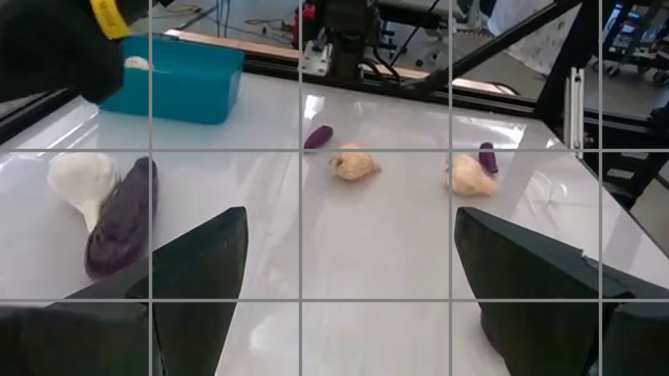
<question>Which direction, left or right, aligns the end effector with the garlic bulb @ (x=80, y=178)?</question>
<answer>left</answer>
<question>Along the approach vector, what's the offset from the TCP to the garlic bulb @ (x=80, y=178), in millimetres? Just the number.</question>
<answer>208</answer>
